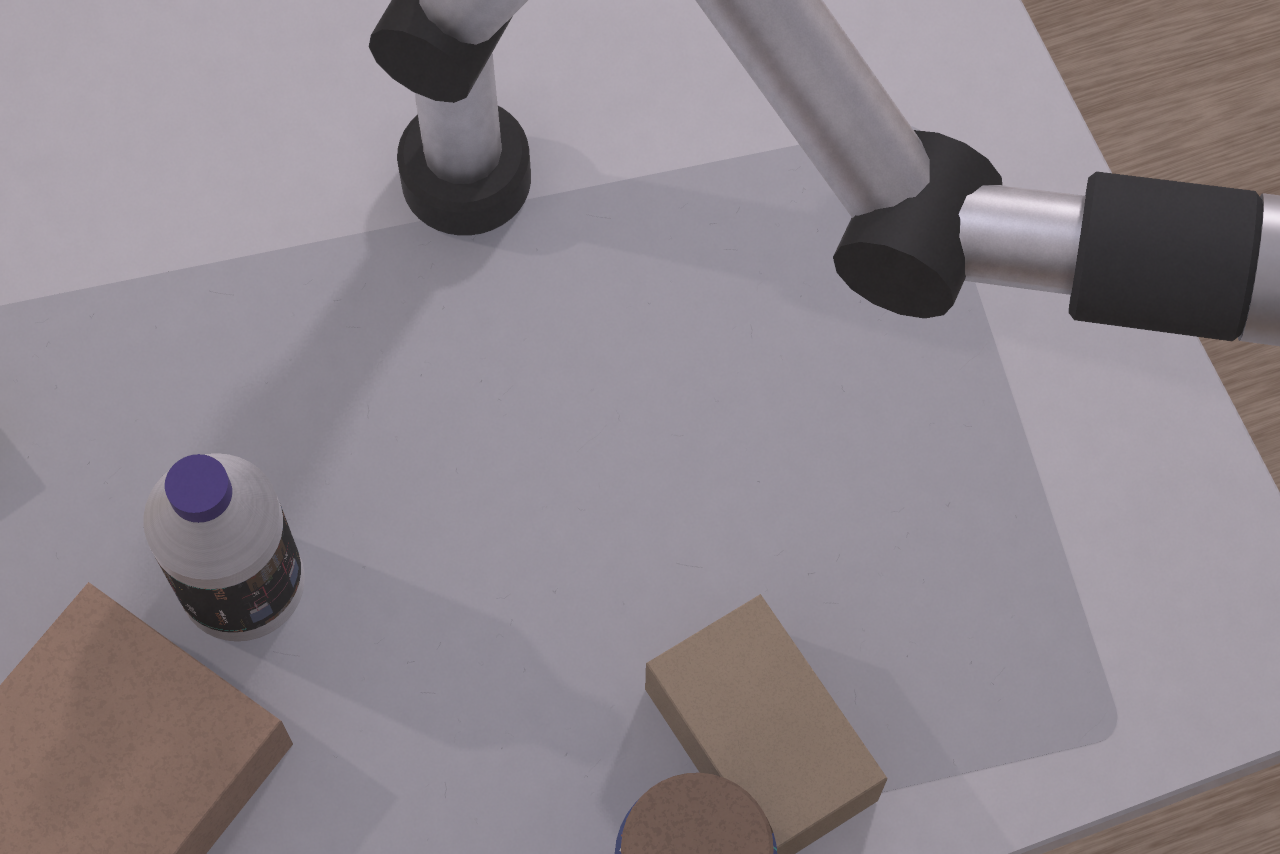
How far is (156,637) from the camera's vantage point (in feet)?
3.692

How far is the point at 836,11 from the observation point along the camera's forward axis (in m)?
1.331

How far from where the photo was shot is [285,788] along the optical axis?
114.0 cm

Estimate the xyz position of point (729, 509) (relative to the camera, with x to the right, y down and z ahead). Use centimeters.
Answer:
(4.8, 4.4, 120.3)

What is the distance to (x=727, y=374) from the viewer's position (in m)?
1.235

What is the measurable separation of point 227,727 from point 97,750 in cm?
6.4

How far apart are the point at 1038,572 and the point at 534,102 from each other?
0.399 m

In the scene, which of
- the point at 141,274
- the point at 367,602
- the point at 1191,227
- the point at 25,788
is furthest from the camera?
the point at 141,274

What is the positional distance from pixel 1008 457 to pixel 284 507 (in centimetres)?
39.3

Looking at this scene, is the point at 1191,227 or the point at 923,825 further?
the point at 923,825

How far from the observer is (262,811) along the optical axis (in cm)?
113.5

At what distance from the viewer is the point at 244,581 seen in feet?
3.601

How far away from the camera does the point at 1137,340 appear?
4.088 feet

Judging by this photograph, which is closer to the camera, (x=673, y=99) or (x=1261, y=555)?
(x=1261, y=555)

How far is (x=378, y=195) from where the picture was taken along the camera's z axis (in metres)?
1.279

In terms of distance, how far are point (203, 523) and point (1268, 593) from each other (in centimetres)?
55.7

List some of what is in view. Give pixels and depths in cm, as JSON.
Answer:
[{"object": "box", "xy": [765, 724], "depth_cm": 110.7}]

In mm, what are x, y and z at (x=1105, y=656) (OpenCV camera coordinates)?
(244, 120, 1172)
